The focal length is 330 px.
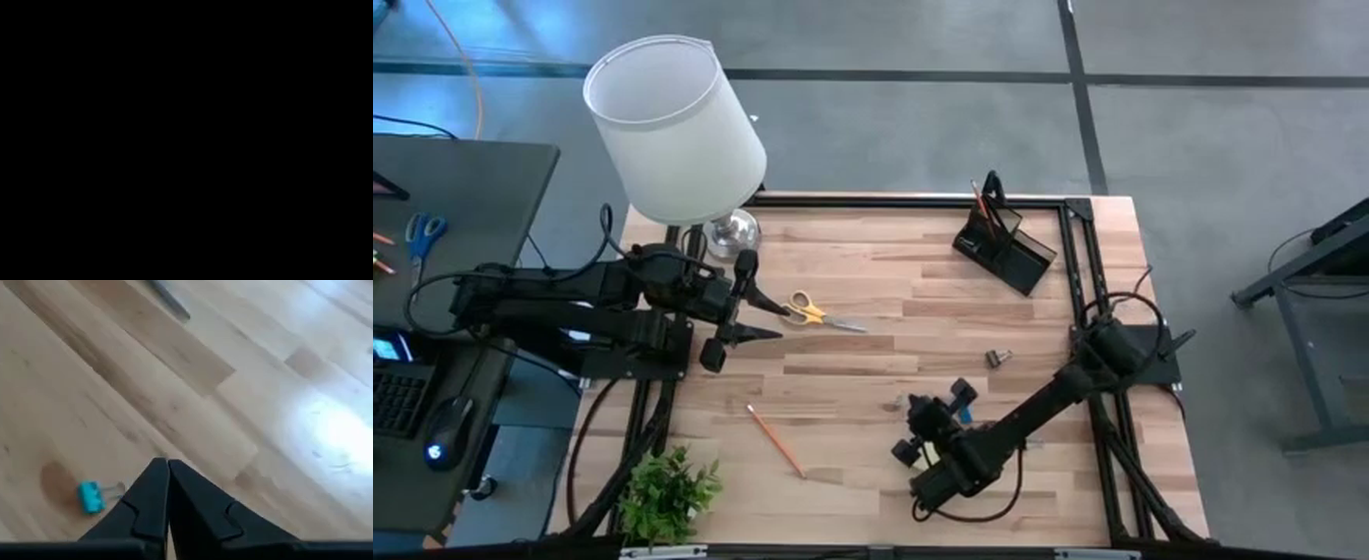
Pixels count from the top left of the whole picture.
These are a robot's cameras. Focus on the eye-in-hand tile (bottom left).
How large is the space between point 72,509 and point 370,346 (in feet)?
1.02

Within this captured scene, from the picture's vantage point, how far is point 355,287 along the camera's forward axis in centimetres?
40.6

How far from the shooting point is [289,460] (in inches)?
8.63

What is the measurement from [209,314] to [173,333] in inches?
1.84

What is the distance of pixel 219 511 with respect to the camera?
72 mm

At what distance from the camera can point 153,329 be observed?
9.82 inches

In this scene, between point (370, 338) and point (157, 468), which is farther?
point (370, 338)

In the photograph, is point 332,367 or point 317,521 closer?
point 317,521

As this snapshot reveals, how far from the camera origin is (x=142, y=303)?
264mm

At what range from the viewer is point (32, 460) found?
0.16 metres

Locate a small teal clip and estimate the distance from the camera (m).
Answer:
(91, 498), 0.158 m

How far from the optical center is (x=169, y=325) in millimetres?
259

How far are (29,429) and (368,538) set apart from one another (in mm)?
201

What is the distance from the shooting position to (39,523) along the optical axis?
0.14 m

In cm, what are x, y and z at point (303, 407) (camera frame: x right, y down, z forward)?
(8.3, -0.9, 25.3)

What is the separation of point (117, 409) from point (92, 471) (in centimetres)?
4.4

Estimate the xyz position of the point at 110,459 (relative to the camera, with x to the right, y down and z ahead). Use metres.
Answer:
(-0.041, 0.021, 0.176)

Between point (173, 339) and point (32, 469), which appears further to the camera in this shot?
point (173, 339)
